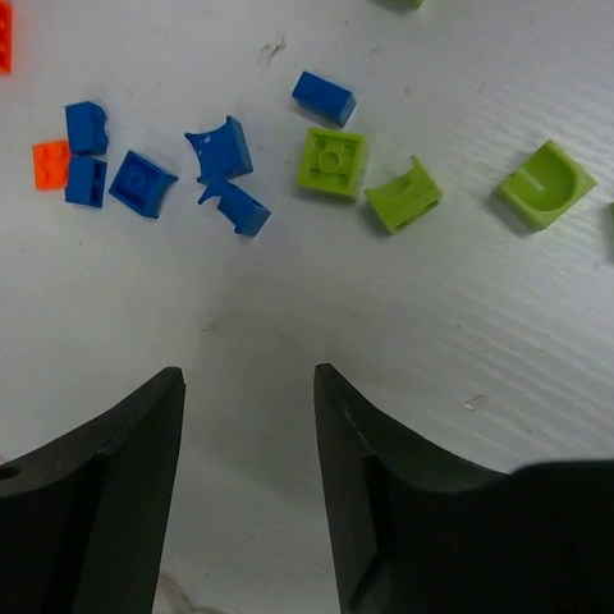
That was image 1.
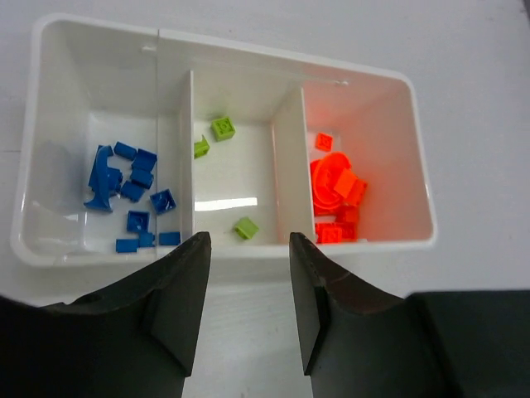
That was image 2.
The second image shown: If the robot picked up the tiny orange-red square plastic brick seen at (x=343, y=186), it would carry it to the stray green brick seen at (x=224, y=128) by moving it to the left in the frame.
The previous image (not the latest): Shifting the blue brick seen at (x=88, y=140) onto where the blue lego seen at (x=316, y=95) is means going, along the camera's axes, 7.3 cm right, 0.4 cm up and 2.5 cm back.
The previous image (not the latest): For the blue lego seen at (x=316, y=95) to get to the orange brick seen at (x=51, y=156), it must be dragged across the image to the left.
